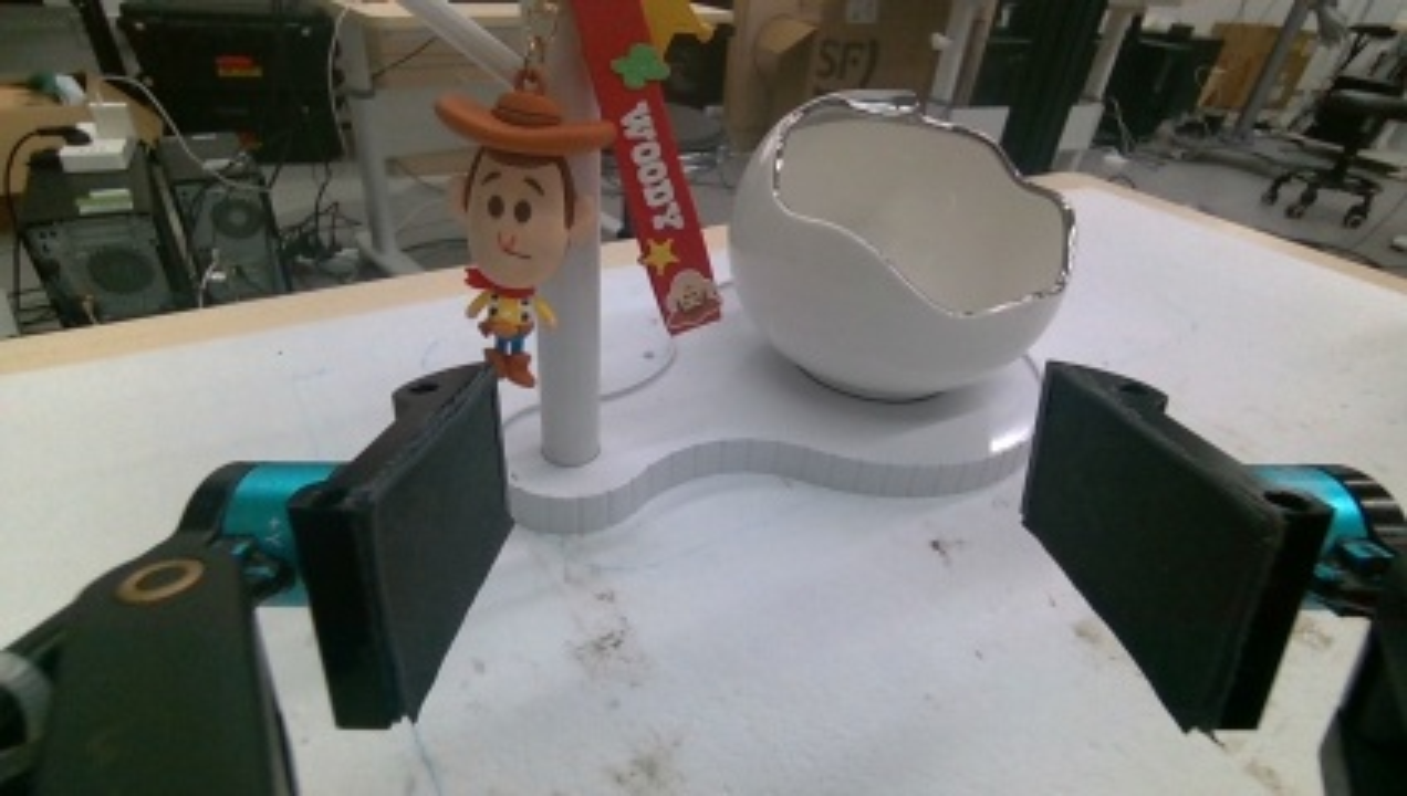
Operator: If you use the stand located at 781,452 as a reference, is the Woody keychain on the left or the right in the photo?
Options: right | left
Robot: left
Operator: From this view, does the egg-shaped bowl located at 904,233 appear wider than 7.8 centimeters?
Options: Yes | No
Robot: Yes
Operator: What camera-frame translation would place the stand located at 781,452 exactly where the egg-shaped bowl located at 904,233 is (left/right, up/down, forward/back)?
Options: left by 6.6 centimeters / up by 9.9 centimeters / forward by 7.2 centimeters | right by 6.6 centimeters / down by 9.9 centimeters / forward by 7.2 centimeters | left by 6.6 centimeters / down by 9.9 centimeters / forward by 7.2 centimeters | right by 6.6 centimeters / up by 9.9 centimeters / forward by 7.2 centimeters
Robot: right by 6.6 centimeters / up by 9.9 centimeters / forward by 7.2 centimeters
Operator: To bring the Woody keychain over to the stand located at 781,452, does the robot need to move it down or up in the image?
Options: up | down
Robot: down
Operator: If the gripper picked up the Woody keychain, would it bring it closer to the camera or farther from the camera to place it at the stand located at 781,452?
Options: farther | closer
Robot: farther
